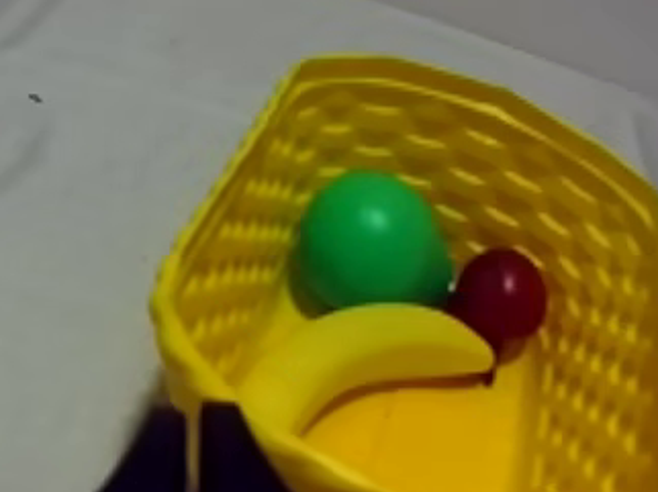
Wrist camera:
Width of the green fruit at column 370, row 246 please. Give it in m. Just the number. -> 0.065
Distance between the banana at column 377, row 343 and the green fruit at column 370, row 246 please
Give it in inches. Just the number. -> 1.7
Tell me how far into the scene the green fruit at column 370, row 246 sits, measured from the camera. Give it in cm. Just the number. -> 33.6
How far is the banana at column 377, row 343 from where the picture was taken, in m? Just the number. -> 0.316
